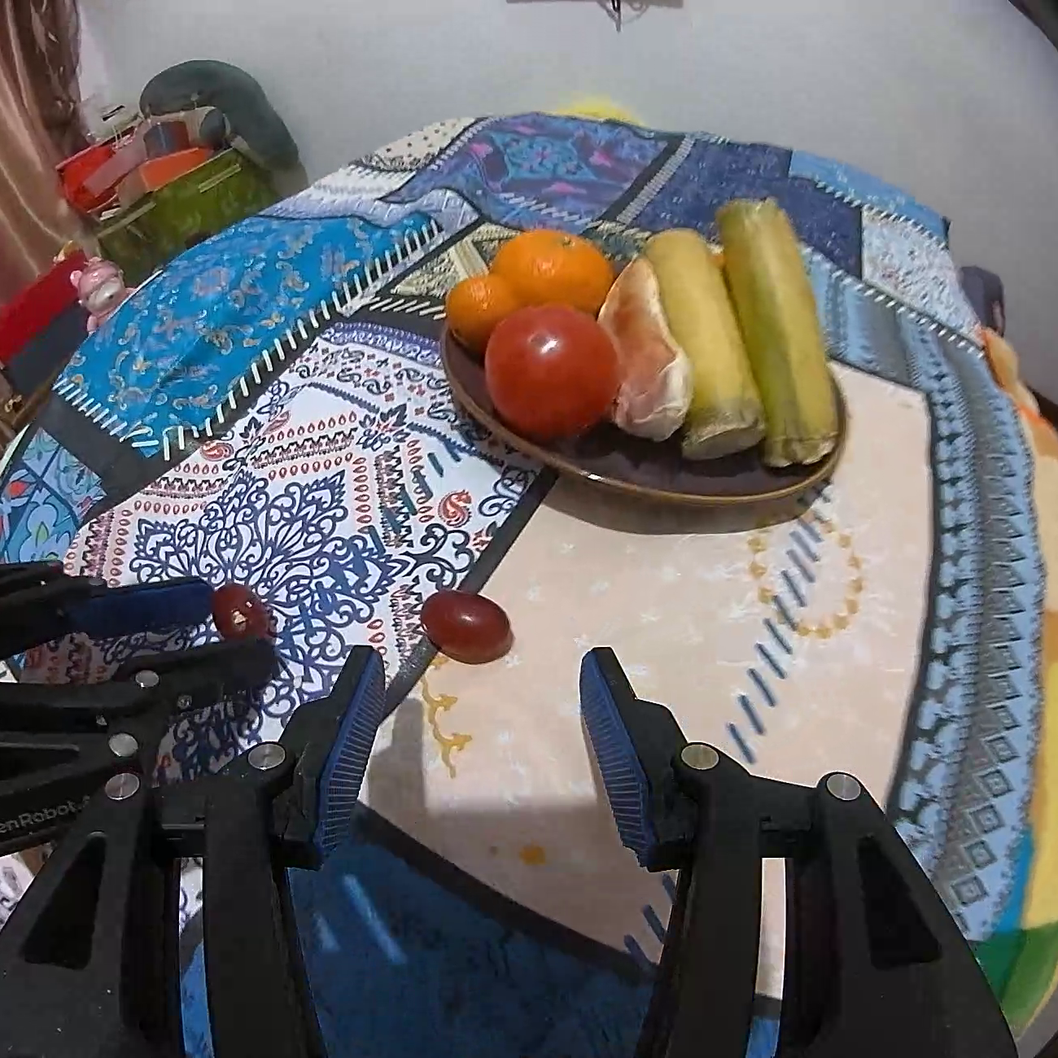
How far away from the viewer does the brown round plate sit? approx. 18cm
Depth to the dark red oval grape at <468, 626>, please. approx. 15cm
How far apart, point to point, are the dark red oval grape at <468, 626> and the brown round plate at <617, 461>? approx. 8cm
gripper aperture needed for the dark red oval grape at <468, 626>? approx. 3cm
